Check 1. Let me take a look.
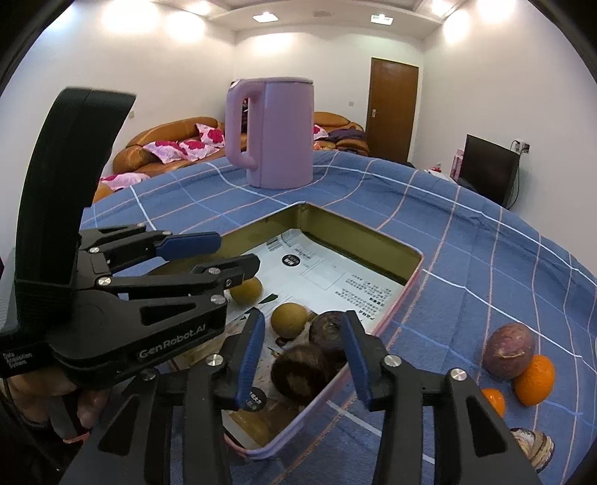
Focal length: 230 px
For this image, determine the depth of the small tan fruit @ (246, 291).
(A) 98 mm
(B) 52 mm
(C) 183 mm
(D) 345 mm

C

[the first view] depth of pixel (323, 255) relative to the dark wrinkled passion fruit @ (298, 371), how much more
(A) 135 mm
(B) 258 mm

A

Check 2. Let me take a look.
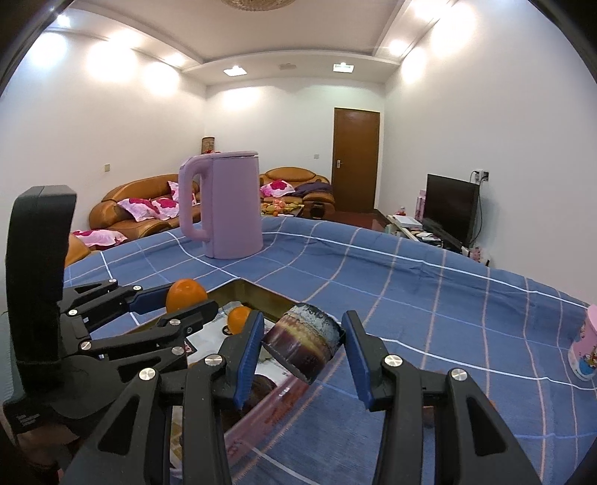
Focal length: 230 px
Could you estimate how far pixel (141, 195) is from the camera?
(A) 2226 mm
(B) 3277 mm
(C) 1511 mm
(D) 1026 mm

A

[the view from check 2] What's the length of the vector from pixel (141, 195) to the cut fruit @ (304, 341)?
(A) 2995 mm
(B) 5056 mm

A

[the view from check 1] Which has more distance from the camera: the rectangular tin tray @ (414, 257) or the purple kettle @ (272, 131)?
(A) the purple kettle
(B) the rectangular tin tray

A

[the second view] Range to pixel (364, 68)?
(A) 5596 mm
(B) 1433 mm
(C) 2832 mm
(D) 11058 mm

C

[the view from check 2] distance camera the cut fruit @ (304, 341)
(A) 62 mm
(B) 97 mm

B

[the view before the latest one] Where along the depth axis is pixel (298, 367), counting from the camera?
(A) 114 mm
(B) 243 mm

A

